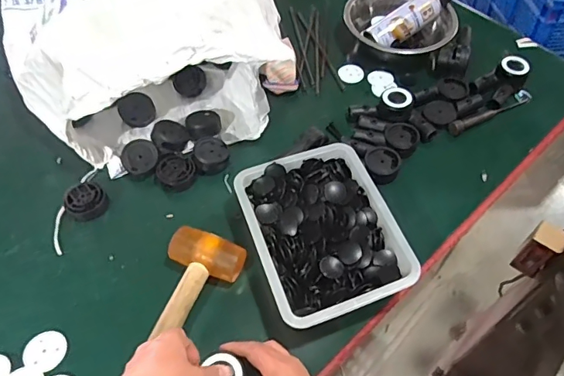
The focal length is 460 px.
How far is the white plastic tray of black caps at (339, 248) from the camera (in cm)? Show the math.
Opposite edges: (297, 153), (357, 310)
Real size ≈ 22.5 cm
Size in the image = √((357 - 297)² + (310 - 153)²) = 168 px
Distance = focal length × real size / size in the image = 460 × 22.5 / 168 = 61.6 cm
